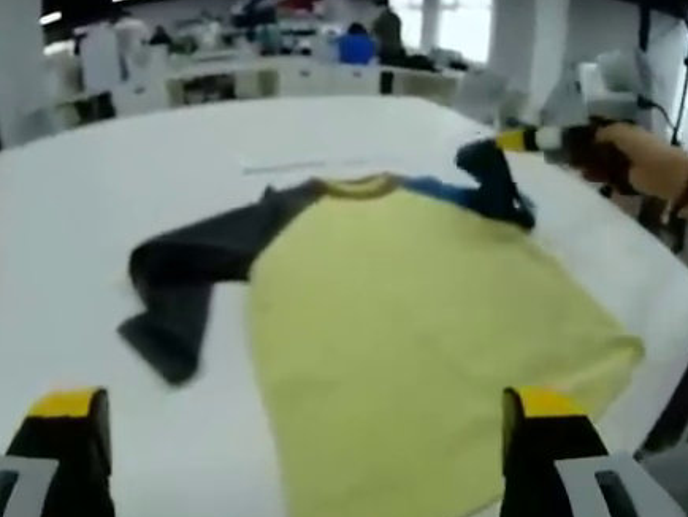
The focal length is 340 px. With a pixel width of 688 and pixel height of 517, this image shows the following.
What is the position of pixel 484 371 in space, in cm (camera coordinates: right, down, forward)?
(11.4, 9.0, 24.3)

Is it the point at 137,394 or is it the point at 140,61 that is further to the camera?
the point at 140,61

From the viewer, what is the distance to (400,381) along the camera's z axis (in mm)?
234

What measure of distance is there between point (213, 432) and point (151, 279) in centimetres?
15.7

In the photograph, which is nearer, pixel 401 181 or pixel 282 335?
pixel 282 335

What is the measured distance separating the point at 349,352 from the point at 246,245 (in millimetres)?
151

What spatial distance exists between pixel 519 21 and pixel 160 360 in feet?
15.914

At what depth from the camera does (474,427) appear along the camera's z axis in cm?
20.4

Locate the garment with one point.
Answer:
(417,354)

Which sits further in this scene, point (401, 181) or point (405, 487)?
point (401, 181)

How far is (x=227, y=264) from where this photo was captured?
306 millimetres

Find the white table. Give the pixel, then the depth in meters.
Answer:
(19, 229), 0.338 meters

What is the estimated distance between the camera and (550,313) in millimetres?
299

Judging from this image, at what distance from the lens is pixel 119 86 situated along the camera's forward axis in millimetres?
1647

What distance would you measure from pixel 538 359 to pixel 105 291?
412mm

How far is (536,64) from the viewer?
308.0cm

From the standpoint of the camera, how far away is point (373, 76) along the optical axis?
7.633 ft

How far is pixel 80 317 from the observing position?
0.240 m

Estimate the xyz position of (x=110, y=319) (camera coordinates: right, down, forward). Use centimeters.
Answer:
(-20.7, 5.7, 24.6)
